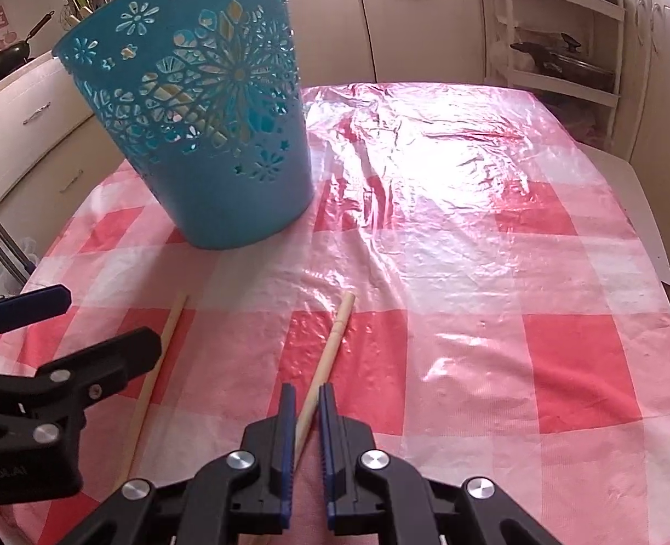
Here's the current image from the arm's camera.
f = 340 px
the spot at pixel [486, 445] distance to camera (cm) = 10.2
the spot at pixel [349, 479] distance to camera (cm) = 7.1
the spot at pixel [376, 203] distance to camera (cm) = 20.6
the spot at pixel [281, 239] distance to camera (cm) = 19.7
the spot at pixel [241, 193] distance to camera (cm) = 17.3
